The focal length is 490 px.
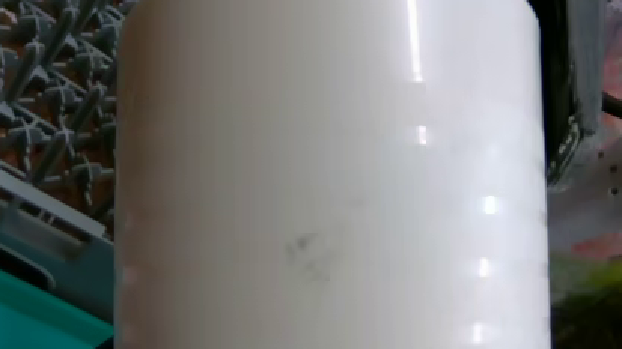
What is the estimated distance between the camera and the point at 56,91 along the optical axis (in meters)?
0.42

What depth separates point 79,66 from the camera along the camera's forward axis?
457 millimetres

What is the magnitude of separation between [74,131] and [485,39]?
43.3 cm

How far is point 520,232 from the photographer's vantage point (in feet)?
0.20

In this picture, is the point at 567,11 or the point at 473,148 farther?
the point at 567,11

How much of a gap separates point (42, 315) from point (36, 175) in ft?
0.35

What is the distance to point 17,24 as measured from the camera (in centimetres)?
42.6

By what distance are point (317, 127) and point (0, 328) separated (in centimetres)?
37.8

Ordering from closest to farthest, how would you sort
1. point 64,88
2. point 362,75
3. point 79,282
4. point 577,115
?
point 362,75, point 577,115, point 79,282, point 64,88

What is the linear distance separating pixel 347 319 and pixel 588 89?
5.5 cm

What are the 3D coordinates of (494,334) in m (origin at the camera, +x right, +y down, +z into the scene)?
(0.021, 0.019, 0.056)

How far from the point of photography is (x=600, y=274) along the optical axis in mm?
1207

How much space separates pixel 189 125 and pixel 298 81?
0.01m

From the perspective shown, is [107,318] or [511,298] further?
[107,318]

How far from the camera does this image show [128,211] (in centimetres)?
6.6

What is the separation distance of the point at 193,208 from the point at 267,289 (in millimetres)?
13

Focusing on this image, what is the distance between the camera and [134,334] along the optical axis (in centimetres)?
6.5

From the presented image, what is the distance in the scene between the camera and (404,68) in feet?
0.18

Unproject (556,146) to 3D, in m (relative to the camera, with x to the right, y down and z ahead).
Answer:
(0.039, -0.004, 0.077)

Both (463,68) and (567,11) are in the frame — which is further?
(567,11)

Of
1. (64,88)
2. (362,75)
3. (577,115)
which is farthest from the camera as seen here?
(64,88)

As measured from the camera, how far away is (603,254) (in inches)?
45.98

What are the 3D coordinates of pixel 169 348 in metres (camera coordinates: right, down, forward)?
(-0.017, 0.021, 0.059)
